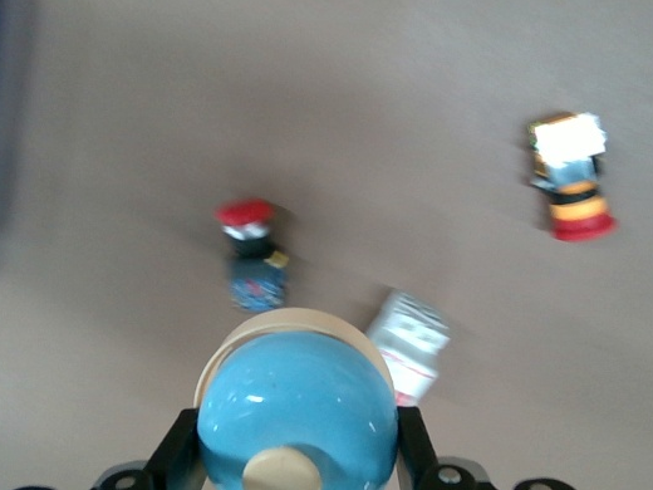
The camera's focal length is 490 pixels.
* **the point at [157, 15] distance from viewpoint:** 332 mm
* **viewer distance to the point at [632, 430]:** 374 mm
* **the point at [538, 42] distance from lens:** 300 mm
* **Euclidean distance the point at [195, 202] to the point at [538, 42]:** 260 mm
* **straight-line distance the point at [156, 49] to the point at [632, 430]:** 458 mm
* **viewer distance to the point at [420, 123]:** 327 mm
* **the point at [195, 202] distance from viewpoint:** 371 mm
